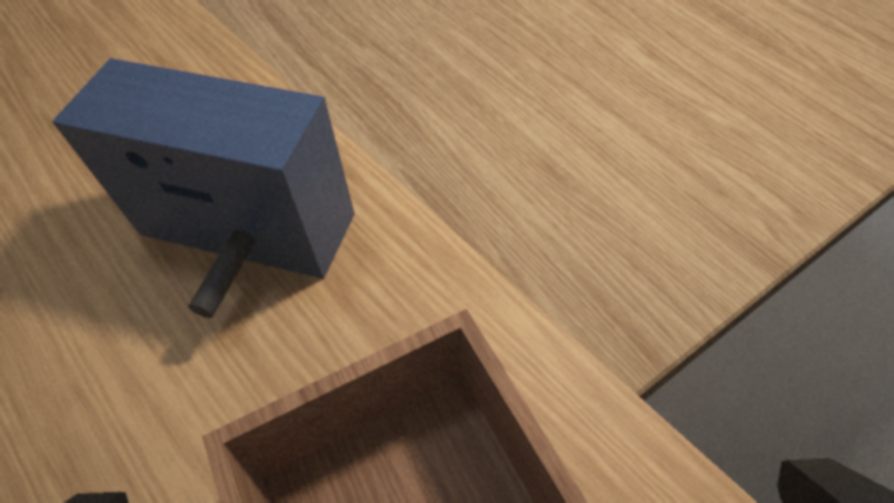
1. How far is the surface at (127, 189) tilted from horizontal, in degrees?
approx. 90 deg
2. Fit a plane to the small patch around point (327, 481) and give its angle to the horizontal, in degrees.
approx. 0 deg
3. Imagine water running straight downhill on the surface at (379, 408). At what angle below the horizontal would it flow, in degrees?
approx. 90 deg
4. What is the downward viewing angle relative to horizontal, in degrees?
approx. 56 deg
